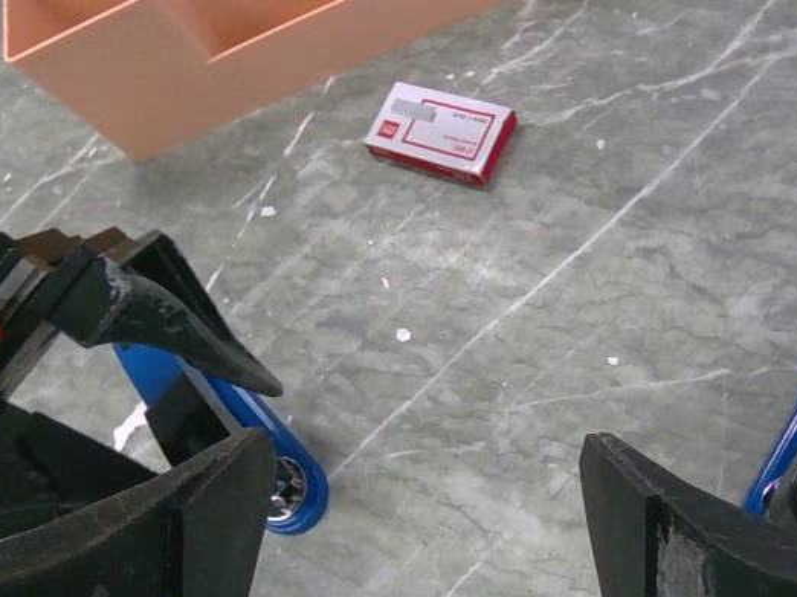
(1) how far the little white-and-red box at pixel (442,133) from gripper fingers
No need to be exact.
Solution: 0.23 metres.
